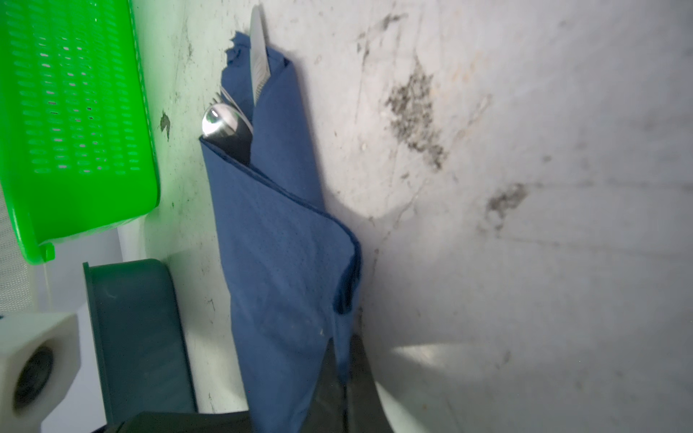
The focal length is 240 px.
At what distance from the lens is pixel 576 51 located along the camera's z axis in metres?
0.05

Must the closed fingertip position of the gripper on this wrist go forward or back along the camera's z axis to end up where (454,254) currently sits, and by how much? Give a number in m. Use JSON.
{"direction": "back", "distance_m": 0.026}

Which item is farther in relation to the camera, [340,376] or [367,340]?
[367,340]

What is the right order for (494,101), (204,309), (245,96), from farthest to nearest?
(204,309), (245,96), (494,101)

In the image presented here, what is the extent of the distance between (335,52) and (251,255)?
0.09m

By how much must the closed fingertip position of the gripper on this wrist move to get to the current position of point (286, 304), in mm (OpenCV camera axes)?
(-24, -12, 13)

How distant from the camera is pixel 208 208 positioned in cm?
18.3

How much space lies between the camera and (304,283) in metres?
0.10

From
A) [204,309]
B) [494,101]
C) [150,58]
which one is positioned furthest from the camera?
[150,58]

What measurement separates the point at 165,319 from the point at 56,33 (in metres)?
0.26

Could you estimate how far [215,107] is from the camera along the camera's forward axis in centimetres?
11.6

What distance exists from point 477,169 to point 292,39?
0.09 m

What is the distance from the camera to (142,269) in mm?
260

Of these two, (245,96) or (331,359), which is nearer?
(331,359)

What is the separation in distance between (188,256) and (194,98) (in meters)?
0.13

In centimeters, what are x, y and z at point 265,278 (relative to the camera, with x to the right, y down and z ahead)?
(-3.6, 3.0, 11.2)

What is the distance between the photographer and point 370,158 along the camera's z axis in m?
0.08

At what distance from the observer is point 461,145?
65 mm

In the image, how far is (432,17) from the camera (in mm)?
66

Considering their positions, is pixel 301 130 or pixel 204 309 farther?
pixel 204 309

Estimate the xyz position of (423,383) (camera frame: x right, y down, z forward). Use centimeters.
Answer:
(2.6, 5.3, 7.9)

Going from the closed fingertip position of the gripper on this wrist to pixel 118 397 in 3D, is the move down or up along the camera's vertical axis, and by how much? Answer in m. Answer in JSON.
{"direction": "down", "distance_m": 0.106}

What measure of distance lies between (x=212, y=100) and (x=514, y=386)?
19.7 centimetres

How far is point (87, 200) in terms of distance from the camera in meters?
0.22

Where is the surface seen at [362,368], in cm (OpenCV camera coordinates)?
(0.6, 4.5, 7.4)

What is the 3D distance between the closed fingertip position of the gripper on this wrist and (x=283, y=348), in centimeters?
3.0

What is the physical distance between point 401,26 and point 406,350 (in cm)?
9.6
